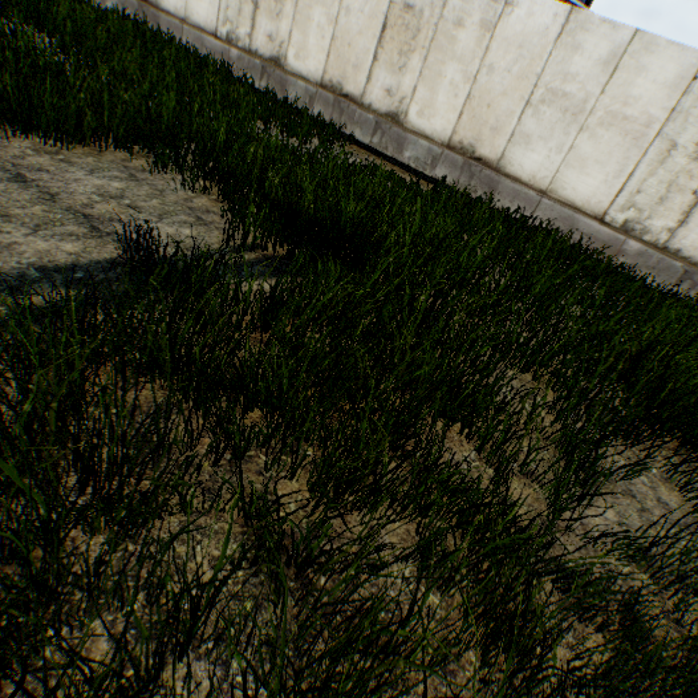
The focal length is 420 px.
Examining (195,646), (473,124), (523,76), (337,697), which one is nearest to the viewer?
(337,697)

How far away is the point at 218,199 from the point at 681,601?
5134mm

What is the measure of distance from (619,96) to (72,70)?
8738 mm

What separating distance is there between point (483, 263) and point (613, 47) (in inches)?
246

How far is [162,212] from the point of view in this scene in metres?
4.11

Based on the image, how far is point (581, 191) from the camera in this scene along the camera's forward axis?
323 inches

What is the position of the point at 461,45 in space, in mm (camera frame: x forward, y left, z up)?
(8526, -2327, 6233)

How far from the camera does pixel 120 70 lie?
666 cm

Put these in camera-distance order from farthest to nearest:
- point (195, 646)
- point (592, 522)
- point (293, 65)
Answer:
point (293, 65) > point (592, 522) > point (195, 646)

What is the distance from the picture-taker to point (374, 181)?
620 centimetres

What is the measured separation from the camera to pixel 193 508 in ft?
6.24

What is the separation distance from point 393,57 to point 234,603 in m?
10.8

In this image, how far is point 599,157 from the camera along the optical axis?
25.8 feet

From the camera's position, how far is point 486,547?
1.95 meters

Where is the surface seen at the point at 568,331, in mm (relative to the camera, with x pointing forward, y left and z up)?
(4027, -2165, 177)

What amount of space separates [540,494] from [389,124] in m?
9.50

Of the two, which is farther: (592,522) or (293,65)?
(293,65)

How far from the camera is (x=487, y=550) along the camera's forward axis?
5.88 feet

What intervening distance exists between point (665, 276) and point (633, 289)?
2233 millimetres

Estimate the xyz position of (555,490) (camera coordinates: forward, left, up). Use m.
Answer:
(2.46, -1.24, -0.84)

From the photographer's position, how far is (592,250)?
8141 mm

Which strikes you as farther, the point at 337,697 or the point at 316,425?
the point at 316,425

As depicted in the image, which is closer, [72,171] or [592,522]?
[592,522]
